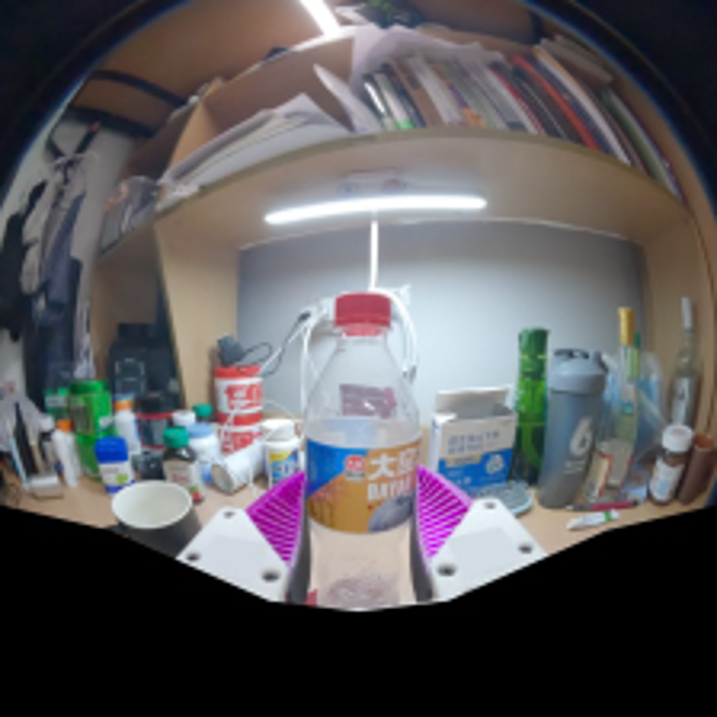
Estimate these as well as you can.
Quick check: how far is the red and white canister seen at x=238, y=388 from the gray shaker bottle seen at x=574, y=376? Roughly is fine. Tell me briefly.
Roughly 56 cm.

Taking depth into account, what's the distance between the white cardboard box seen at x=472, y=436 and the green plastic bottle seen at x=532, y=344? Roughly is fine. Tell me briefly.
It's about 18 cm.

